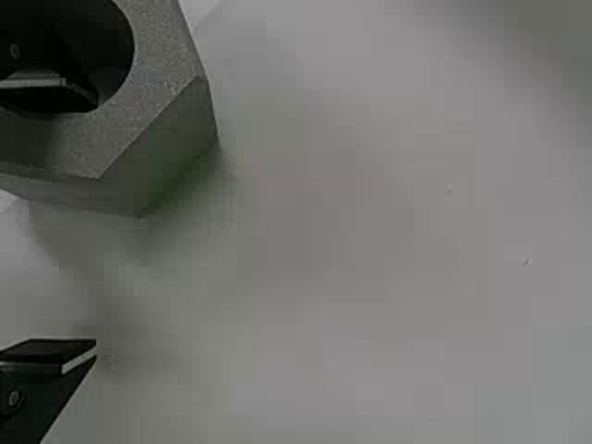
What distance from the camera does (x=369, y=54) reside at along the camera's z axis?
0.671ft

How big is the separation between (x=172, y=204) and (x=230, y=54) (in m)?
0.081

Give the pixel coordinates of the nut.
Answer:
(160, 63)

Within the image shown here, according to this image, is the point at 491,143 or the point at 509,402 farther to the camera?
the point at 491,143

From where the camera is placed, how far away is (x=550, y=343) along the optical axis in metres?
0.183

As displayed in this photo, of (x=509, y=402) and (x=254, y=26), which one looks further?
(x=254, y=26)

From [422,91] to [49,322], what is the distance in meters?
0.205

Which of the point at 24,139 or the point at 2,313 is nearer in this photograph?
the point at 24,139

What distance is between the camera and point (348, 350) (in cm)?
17.3

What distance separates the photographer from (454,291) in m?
0.183

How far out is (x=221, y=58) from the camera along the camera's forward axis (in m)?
0.196

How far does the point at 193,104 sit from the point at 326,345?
11.2 cm

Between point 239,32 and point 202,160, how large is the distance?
7.0 centimetres

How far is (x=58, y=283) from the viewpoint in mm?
169

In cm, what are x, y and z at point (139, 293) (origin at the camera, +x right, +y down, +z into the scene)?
(-6.9, 3.1, 17.2)

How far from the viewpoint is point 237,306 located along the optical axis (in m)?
0.173

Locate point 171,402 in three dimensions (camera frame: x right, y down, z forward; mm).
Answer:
(-53, 76, 165)

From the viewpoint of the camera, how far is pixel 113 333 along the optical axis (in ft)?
0.550
